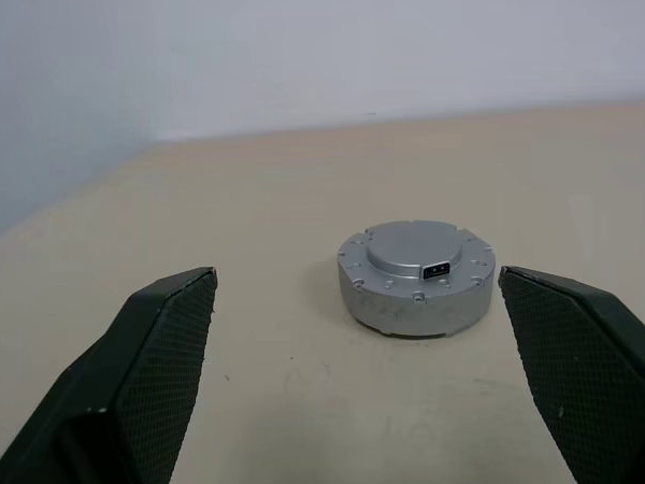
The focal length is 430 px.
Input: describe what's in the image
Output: A round silver metallic device with a small black connector sits on a beige surface between two dark gripper fingers, with a pale wall behind.
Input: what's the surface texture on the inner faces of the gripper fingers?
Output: fine grid-like texture
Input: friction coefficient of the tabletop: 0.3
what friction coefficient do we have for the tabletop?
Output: The tabletop's friction coefficient is 0.3.
Input: What depth does the camera see the spot at pixel (325, 392) at?
Output: 7.7 in, roughly.
Input: Looking at this photo, what's the depth of the spot at pixel (366, 371)?
Output: Depth: 8.1 in.
Input: Check if the spot at pixel (340, 352) is closer to camera than the spot at pixel (348, 417).
Output: nope
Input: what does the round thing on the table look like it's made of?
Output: metal
Input: Estimate the camera's range to the point located at (415, 251).
Output: About 9.0 in.
